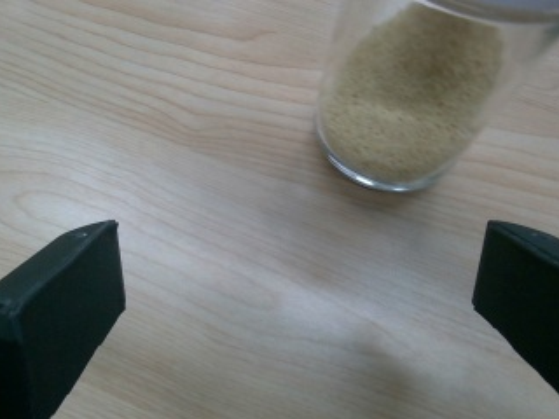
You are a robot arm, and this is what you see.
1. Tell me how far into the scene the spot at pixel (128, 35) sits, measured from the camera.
18 cm.
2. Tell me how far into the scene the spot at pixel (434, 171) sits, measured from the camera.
14 cm.
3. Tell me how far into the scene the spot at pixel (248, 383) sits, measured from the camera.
12 cm.
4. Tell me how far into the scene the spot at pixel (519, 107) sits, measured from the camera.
18 cm.
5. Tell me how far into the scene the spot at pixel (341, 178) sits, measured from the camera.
16 cm.
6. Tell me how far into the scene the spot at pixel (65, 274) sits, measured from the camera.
7 cm.
